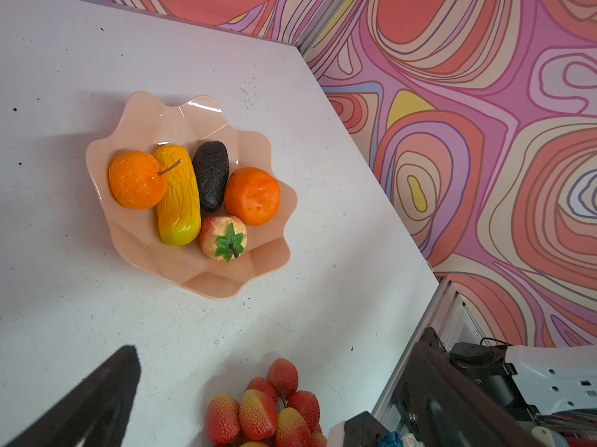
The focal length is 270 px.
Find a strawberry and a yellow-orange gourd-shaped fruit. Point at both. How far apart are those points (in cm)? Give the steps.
Strawberry: pixel (222, 418), depth ≈ 25.7 cm
Yellow-orange gourd-shaped fruit: pixel (179, 205), depth ≈ 30.8 cm
Gap in the image plane ≈ 19.8 cm
Depth gap = 30.8 - 25.7 = 5.1 cm
Total distance = √(gap in the image plane² + depth gap²) = √(19.8² + 5.1²) = 20.4 cm
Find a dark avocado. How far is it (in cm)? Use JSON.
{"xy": [211, 157], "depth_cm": 36.7}
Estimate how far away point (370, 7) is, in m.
0.675
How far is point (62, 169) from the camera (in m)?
0.295
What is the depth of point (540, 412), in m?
0.340
